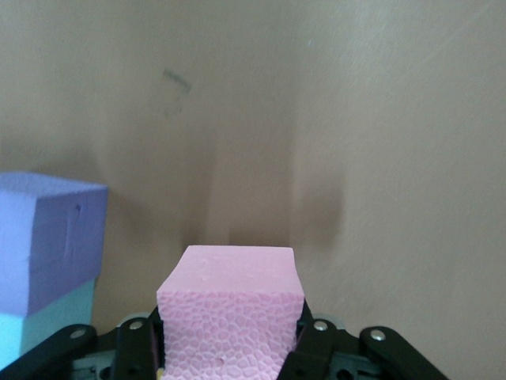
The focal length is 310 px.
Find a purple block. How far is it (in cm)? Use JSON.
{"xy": [51, 217], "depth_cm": 15.1}
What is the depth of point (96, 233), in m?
0.191
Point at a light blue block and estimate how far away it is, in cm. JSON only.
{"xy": [21, 334], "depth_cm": 14.6}
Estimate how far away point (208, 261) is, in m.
0.144
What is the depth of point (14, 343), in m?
0.146
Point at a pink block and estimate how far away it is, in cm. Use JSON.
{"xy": [231, 301], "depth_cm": 11.6}
